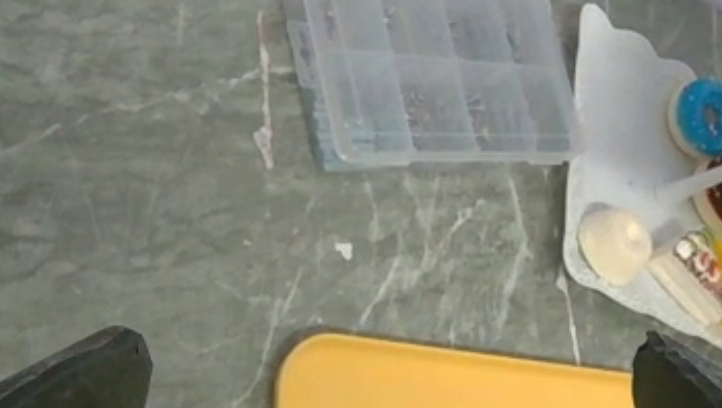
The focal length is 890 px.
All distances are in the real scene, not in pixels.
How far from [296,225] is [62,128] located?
0.452 feet

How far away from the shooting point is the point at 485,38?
23.88 inches

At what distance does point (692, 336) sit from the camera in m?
0.68

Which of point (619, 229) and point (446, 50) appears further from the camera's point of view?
point (619, 229)

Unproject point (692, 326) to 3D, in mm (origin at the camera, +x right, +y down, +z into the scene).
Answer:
(257, 95, 670)

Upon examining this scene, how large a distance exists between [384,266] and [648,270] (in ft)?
0.77

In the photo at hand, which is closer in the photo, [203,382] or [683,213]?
[203,382]

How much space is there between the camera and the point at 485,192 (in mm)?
616

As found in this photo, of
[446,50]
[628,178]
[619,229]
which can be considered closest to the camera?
[446,50]

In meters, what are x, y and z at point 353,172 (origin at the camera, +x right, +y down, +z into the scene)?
(-0.003, -0.019, 0.559)

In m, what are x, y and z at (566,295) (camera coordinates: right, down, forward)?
(0.147, 0.065, 0.624)

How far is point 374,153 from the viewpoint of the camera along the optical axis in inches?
20.77

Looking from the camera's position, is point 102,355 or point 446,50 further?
point 446,50

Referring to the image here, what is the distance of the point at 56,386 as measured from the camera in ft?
0.38

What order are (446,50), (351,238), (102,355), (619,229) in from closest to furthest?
(102,355) < (351,238) < (446,50) < (619,229)

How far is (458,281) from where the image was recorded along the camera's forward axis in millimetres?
578

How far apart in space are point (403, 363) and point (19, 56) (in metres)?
0.27

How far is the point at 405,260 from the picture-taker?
56.1 centimetres

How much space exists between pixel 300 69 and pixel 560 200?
0.22m

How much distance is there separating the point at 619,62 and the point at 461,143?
24.1cm

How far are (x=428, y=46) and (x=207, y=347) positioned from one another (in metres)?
0.24

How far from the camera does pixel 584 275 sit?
24.45 inches

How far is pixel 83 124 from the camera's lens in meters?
0.48
